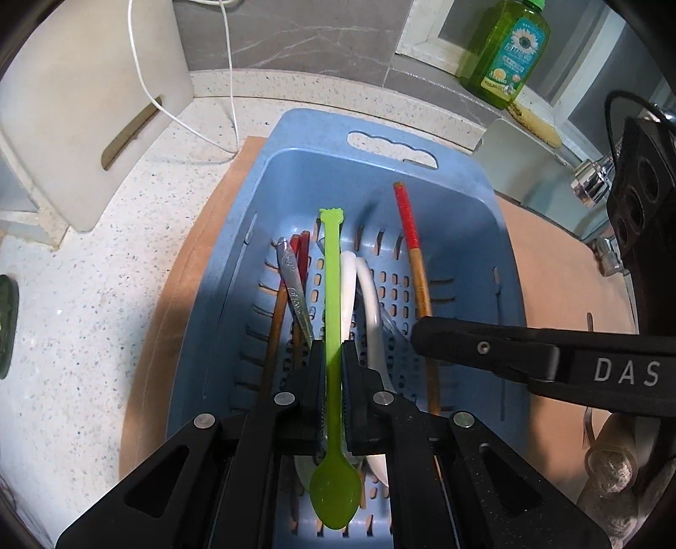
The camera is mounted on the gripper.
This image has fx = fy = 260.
Of pixel [551, 230] and pixel [216, 303], the camera is closer to pixel [216, 303].
The estimated depth of pixel [320, 96] from the camera is 30.5 centimeters.
When pixel [390, 166] and pixel [386, 430] are compared by camera distance, the farther is pixel [390, 166].
In this photo, of pixel [237, 73] and pixel [244, 362], the more distant one is pixel [237, 73].
The 3D distance between pixel [390, 166] and pixel [244, 362] comes to 16.1 centimeters.
